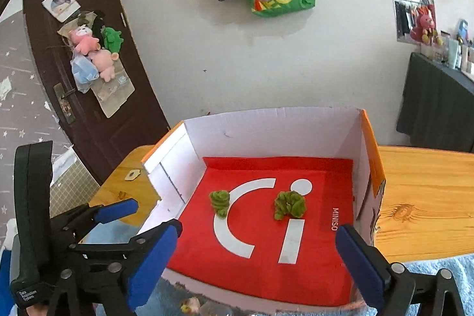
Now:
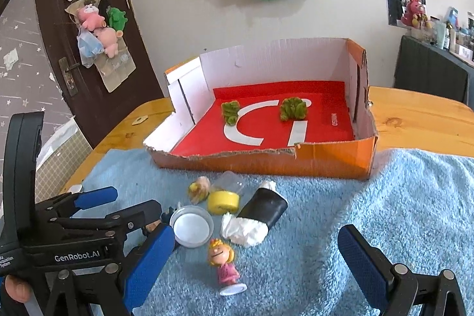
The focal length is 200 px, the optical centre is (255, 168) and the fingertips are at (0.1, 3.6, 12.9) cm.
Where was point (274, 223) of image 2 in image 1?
out of view
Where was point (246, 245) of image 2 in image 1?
out of view
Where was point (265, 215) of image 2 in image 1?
out of view
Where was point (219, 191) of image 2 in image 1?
out of view
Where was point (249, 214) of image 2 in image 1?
out of view
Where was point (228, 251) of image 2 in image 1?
out of view
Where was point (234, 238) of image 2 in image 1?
out of view
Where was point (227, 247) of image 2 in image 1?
out of view
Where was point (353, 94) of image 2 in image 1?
[361, 186]
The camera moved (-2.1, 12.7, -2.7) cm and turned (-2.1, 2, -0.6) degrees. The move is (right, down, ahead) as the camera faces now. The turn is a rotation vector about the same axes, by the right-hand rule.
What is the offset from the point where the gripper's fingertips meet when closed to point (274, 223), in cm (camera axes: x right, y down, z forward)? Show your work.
Match in image 1: out of view, so can't triangulate
Estimated depth ≈ 16.5 cm
Right of the camera = (x - centre x) × depth / focal length = (274 - 255) × 16.5 / 200 = 1.6 cm
Down from the camera = (y - centre y) × depth / focal length = (223 - 168) × 16.5 / 200 = 4.5 cm
Offset = (right, down, depth) - fingertips = (1.6, 4.5, 16.5) - (0.1, 3.6, 12.9) = (1.5, 0.9, 3.6) cm
Is that point where the fingertips would close? no
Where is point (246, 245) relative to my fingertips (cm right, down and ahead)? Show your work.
Match in image 1: out of view, so can't triangulate
Estimated depth ≈ 14.9 cm
Right of the camera ≈ -0.7 cm
Down from the camera ≈ 6.1 cm
Offset = (right, down, depth) - fingertips = (-0.7, 6.1, 14.9) - (0.1, 3.6, 12.9) = (-0.8, 2.5, 2.0) cm
Is that point where the fingertips would close? no
